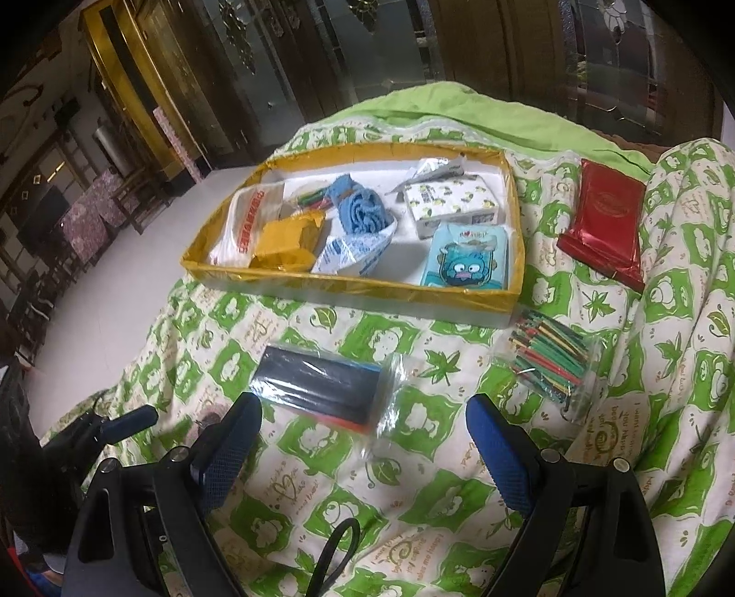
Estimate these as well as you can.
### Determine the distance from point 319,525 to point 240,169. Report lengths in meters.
~2.31 m.

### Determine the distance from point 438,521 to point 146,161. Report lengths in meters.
~2.95 m.

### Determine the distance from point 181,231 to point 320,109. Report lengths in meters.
~1.21 m.

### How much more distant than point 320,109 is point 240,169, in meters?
~0.74 m.

